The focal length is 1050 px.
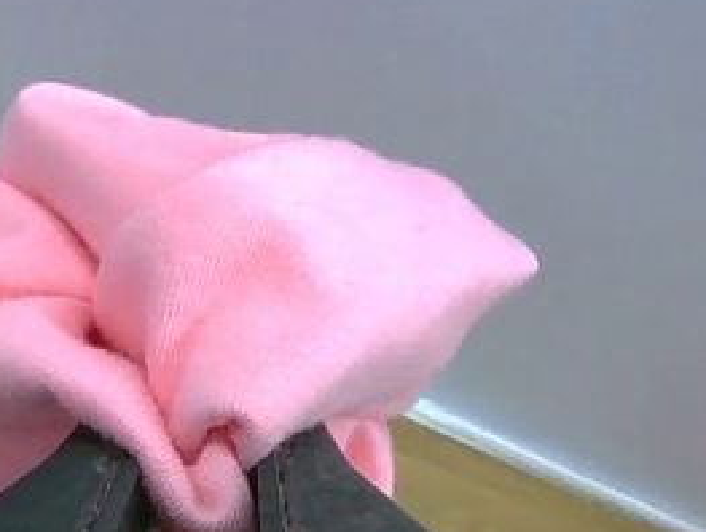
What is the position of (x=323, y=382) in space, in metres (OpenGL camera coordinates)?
(-0.004, -0.014, -0.123)

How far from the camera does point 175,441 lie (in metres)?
0.118

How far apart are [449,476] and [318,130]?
311 mm

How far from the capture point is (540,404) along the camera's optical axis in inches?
30.55

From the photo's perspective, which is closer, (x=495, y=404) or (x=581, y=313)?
(x=581, y=313)

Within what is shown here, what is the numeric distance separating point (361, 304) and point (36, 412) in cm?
4.3

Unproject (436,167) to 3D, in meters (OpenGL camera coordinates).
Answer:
(0.046, 0.055, -0.603)

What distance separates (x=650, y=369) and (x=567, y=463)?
14.7 centimetres

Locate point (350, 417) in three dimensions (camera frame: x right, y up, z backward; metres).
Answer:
(-0.001, -0.019, -0.135)

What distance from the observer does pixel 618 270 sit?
2.122 ft

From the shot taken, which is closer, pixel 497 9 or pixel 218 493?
pixel 218 493

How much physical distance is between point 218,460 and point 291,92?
47.8cm

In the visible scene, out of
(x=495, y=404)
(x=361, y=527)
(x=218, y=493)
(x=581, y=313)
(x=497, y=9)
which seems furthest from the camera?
(x=495, y=404)

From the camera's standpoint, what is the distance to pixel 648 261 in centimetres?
63.6

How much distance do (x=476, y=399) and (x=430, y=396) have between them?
0.112 ft

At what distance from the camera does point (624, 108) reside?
1.803 feet

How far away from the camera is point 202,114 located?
0.601 m

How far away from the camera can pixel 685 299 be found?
25.85 inches

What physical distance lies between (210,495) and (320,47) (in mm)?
459

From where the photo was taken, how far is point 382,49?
54.4 cm

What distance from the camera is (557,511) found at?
825 millimetres

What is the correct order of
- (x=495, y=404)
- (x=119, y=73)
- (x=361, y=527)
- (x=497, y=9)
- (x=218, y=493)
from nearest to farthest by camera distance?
(x=361, y=527) → (x=218, y=493) → (x=497, y=9) → (x=119, y=73) → (x=495, y=404)
